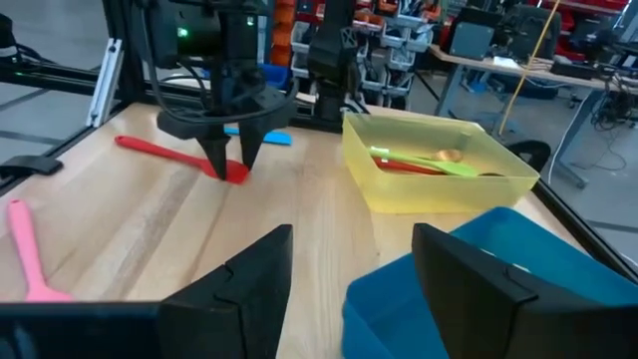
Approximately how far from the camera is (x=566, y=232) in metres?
0.46

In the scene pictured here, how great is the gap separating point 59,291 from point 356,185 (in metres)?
0.36

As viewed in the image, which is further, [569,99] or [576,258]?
[569,99]

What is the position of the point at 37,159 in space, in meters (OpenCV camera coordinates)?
(-0.352, -0.027, 0.397)

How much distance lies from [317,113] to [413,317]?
0.41m

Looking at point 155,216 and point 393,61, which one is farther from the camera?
point 393,61

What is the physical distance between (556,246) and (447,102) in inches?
95.10

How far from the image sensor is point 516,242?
36.2cm

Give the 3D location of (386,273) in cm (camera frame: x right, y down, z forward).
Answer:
(5.4, 7.7, 26.7)

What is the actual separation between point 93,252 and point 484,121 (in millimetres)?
3460

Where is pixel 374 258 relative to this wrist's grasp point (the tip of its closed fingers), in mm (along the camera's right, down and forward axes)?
(50, 69, 256)

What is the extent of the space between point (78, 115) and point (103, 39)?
1.32 metres

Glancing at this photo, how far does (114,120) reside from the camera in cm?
52.6

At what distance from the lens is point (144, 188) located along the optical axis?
39.8 cm

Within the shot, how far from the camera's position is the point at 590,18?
3.71 m

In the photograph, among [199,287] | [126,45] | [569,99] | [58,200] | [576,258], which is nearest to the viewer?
[199,287]

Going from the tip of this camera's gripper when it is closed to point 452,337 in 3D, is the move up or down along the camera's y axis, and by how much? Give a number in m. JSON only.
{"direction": "down", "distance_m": 0.021}

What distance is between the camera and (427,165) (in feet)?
1.70

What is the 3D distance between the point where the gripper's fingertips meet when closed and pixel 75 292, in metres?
0.29

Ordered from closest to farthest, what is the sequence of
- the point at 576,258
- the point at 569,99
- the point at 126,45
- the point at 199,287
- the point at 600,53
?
the point at 199,287 → the point at 576,258 → the point at 126,45 → the point at 600,53 → the point at 569,99

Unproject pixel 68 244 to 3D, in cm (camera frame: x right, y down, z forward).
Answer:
(-24.7, 6.2, 31.2)

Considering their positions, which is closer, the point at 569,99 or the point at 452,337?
the point at 452,337

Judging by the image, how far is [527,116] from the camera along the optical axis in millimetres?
3361

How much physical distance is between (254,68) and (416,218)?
0.28 m

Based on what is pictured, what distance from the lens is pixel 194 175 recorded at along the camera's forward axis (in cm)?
44.0

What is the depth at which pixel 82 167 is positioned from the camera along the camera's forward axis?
0.41 meters

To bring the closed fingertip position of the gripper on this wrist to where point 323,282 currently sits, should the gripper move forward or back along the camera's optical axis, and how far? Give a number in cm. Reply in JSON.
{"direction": "forward", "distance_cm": 21.7}
